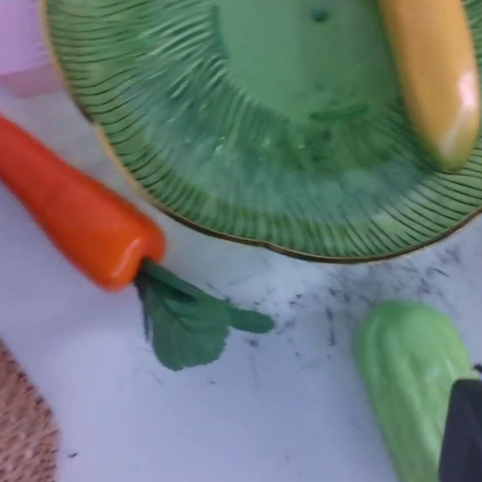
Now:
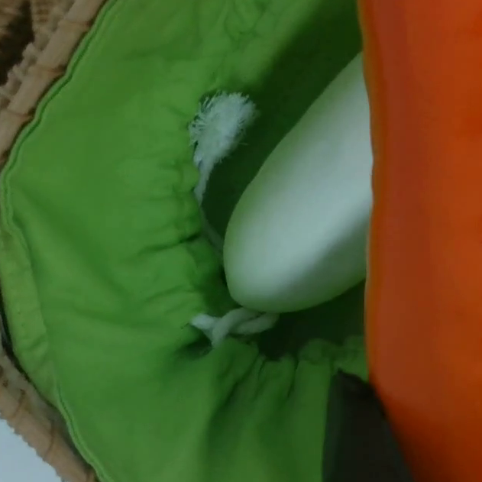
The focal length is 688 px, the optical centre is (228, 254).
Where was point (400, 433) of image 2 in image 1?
on the gripper
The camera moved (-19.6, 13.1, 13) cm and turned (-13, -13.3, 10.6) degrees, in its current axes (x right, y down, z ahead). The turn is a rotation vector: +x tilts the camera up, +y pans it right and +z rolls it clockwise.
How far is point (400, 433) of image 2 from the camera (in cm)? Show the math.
Match in image 1: it moves with the camera, so can't triangulate
Estimated depth ≈ 9.7 cm
